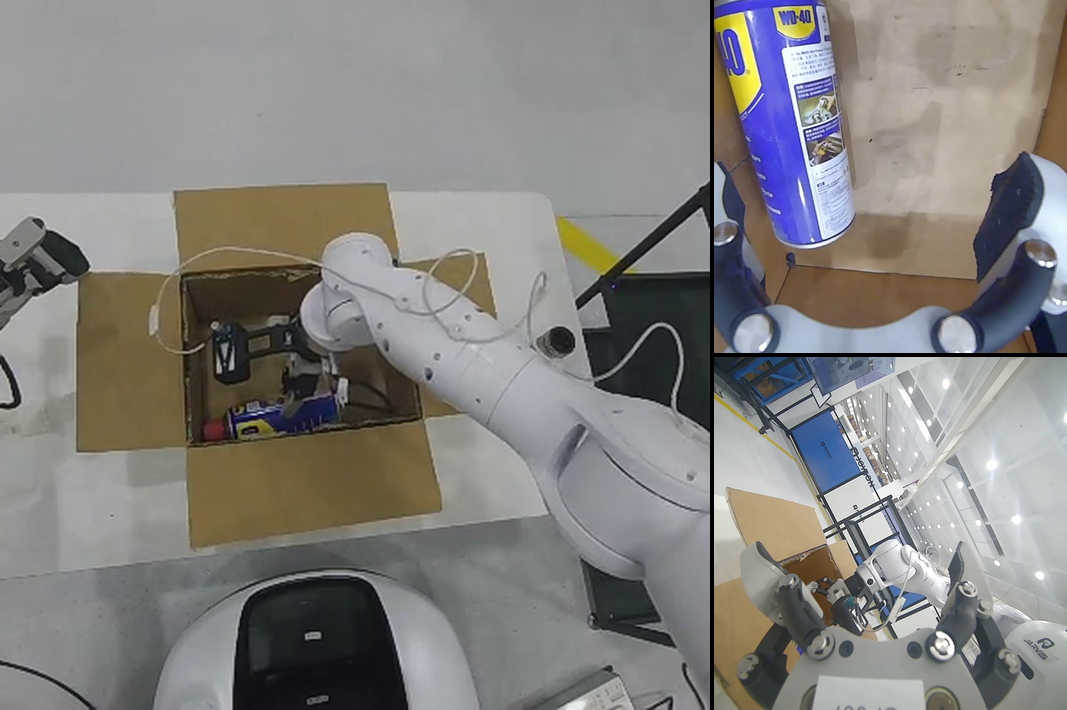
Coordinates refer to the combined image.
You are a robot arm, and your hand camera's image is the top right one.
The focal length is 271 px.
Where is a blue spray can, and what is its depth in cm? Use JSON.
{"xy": [785, 105], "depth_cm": 14.3}
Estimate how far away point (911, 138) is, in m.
0.211
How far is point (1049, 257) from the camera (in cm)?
6.7
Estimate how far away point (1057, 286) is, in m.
0.071
